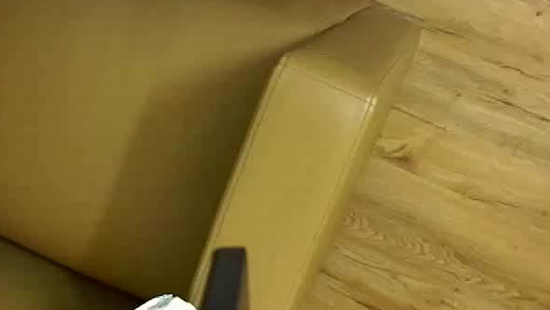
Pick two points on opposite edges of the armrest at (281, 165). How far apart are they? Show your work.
Actual span ≈ 11.1 cm
Opposite edges: (243, 148), (348, 195)
Apparent span = √((348 − 243)² + (195 − 148)²) = 115 px
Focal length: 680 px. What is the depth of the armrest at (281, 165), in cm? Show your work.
Depth = focal length × actual span ÷ apparent span = 680 × 11.1 ÷ 115 = 65.6 cm
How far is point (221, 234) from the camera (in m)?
0.689
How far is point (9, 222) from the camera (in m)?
1.043
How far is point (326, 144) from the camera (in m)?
0.634
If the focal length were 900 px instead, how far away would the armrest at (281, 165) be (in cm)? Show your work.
Depth = focal length × actual span ÷ apparent span = 900 × 11.1 ÷ 115 = 86.9 cm
